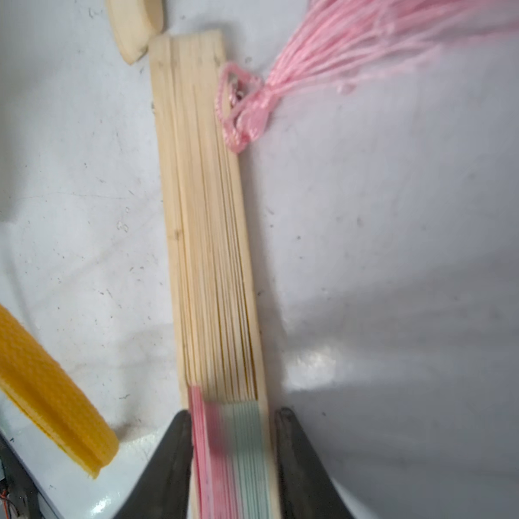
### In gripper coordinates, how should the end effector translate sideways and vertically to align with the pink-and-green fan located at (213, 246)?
Aligning the claw with the pink-and-green fan located at (213, 246) in gripper coordinates takes 0.8 cm to the left and 5.0 cm up.

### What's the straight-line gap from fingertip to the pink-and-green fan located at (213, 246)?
The fingertips are 5.5 cm from the pink-and-green fan located at (213, 246).

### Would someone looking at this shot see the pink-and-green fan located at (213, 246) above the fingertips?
Yes.

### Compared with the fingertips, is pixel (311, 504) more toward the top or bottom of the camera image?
Pixel (311, 504) is nearer the bottom of the camera image than the fingertips.

